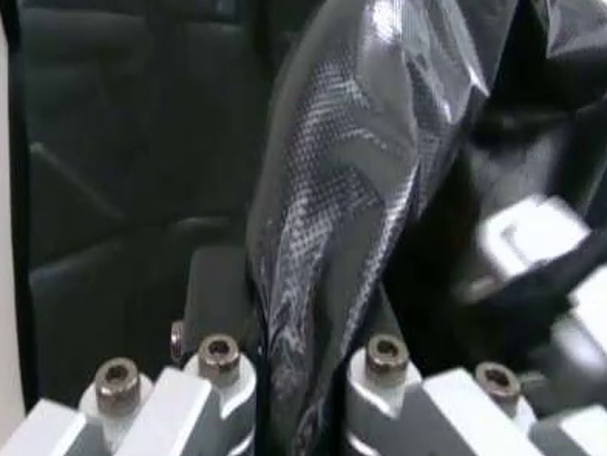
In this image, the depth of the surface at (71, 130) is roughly 0.31 m.
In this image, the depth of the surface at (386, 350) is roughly 0.09 m.
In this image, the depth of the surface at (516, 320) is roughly 0.14 m.
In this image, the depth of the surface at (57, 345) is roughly 0.33 m.
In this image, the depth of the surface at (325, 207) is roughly 0.10 m.
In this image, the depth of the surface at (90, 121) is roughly 0.31 m.
